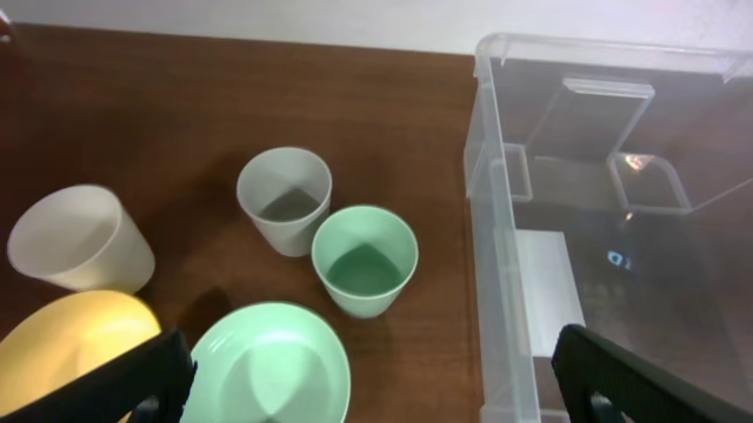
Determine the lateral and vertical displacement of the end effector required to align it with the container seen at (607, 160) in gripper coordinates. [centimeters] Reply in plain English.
The in-plane displacement from the gripper axis to the container seen at (607, 160) amounts to 26.9 centimetres to the right and 6.7 centimetres down.
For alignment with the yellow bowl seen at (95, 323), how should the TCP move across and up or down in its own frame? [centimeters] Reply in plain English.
The gripper should go 23.2 centimetres to the left and 14.8 centimetres down.
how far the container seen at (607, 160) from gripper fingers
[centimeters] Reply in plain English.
Roughly 45.0 centimetres.
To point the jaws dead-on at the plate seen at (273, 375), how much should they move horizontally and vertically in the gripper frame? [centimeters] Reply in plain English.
The in-plane displacement from the gripper axis to the plate seen at (273, 375) amounts to 8.4 centimetres to the left and 18.4 centimetres down.
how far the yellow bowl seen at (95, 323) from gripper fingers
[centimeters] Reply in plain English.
Roughly 32.3 centimetres.
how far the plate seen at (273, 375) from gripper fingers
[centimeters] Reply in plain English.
Roughly 25.2 centimetres.
